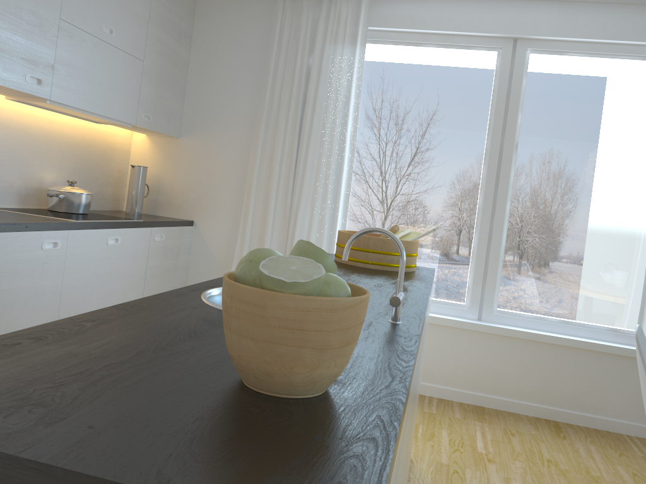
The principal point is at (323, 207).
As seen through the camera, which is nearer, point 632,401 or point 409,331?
point 409,331

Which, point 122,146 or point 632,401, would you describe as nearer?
point 632,401

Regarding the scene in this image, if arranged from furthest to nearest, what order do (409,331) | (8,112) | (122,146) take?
(122,146) → (8,112) → (409,331)

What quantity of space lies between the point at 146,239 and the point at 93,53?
45.2 inches

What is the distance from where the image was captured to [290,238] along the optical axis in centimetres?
387

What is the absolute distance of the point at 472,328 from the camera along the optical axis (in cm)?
367

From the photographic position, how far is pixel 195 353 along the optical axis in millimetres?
864

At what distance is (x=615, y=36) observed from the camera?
11.7ft

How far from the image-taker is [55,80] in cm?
286

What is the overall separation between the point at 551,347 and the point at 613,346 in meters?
0.36

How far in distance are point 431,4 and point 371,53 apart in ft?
1.72

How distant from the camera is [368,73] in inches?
157

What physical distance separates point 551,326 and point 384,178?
1.48m

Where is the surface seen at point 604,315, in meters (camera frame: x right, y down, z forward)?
(1.83, 0.71, 3.63)

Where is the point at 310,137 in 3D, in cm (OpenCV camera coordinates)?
(-9, -48, 388)

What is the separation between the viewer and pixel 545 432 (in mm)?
3352

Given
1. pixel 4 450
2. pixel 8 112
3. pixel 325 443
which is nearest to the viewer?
pixel 4 450

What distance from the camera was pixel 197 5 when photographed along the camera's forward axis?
419 cm

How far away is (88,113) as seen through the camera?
3175mm

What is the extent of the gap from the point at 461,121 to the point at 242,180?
5.28 ft

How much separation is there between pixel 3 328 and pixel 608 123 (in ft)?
11.9

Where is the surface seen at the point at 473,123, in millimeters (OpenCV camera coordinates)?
(1032, -574, 3830)

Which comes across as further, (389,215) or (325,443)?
(389,215)
